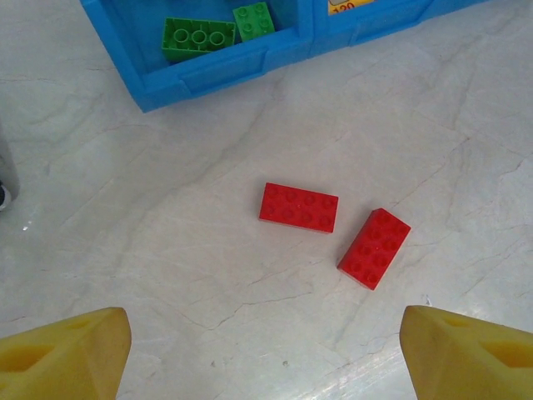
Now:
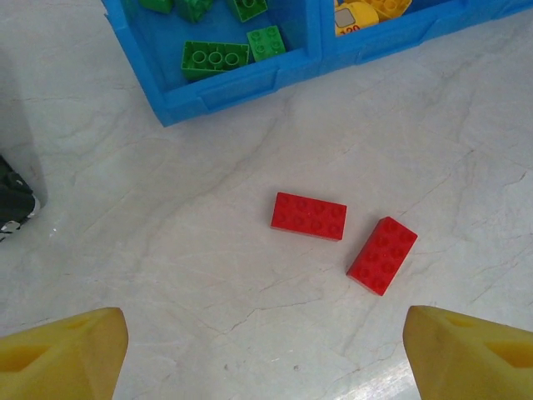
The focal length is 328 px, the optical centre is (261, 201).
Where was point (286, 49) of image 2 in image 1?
[276, 28]
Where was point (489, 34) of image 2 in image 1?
[489, 14]
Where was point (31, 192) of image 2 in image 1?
[1, 183]
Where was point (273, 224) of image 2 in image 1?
[261, 216]
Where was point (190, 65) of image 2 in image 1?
[171, 44]
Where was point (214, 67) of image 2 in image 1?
[198, 47]
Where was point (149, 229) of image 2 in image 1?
[130, 222]
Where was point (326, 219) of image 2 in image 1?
[316, 211]
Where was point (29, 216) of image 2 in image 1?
[0, 208]
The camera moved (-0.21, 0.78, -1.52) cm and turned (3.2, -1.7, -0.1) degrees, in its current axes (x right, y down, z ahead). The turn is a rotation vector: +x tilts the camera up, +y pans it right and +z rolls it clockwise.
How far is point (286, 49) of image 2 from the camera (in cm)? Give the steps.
In image 1: (276, 28)
Lens distortion: small
Corrected for the turn = (276, 28) rotated by (-3.2, 1.7, 0.1) degrees = (286, 51)
Disparity in y = 51 - 49 = 2 px, too small to triangulate
Depth ≈ 32.9 cm
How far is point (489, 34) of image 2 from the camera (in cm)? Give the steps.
In image 1: (489, 14)
Lens distortion: small
Corrected for the turn = (489, 14) rotated by (-3.2, 1.7, 0.1) degrees = (497, 34)
Disparity in x = 497 - 489 = 8 px, too small to triangulate
Depth ≈ 35.1 cm
